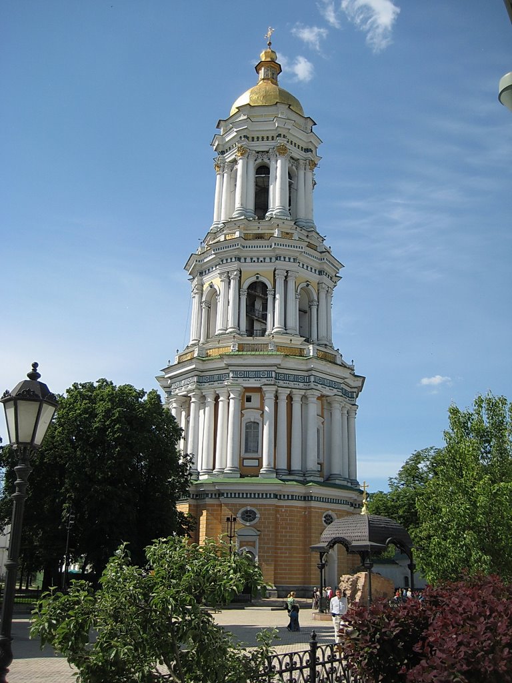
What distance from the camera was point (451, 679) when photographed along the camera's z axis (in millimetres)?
7754

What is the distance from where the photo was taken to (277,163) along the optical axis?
147 feet

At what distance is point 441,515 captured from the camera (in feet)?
76.2

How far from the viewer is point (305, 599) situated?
1367 inches

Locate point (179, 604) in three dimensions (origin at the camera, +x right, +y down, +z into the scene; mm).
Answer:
(-932, 3210, 8141)

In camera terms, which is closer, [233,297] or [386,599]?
[386,599]

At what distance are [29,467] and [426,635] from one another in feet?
19.5

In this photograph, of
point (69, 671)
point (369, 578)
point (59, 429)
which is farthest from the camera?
point (59, 429)

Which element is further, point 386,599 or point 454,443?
point 454,443

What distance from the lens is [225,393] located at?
39.1m

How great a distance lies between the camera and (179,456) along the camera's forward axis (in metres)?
34.5

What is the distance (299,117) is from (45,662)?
39.1 m

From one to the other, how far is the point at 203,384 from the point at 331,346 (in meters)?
9.12

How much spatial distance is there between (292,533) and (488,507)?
16174 millimetres

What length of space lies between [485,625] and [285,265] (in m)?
34.9

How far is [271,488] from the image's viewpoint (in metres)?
36.4

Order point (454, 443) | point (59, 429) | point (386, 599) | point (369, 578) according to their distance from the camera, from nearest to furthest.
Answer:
point (386, 599) < point (369, 578) < point (454, 443) < point (59, 429)

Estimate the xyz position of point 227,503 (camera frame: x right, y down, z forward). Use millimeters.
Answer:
(-1587, 8848, 36500)

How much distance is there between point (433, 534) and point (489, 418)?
5.37 metres

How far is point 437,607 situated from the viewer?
1030 centimetres

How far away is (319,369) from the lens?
3972cm

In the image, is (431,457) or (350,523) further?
(431,457)

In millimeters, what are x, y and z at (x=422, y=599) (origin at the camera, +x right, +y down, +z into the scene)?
(2872, 4449, 11516)
